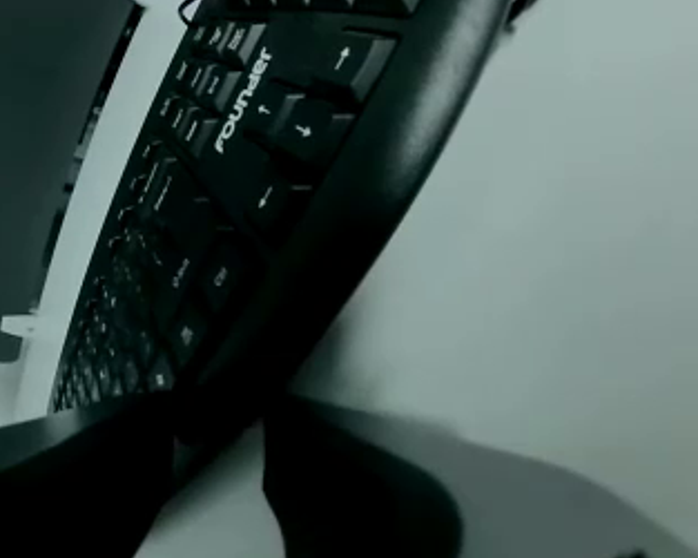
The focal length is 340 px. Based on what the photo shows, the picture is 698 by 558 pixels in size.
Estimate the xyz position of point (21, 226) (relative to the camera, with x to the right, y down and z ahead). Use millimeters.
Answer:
(-405, -56, 285)

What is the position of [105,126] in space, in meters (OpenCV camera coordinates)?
(-0.254, -0.167, 0.274)

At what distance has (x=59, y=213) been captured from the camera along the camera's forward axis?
1.060ft

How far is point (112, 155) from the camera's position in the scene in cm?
25.1

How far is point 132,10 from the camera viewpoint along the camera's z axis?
24.4cm

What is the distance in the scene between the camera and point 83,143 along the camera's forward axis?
295 millimetres

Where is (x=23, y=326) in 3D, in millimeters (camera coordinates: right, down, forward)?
(-490, 98, 362)

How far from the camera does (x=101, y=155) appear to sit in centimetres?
27.2

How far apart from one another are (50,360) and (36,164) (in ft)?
0.859

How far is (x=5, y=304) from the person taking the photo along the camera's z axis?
0.326 meters

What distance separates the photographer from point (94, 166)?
28.2 centimetres

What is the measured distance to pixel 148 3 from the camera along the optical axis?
24.2cm

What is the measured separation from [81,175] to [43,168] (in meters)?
0.049

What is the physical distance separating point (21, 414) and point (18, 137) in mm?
549

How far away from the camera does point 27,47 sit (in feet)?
0.593
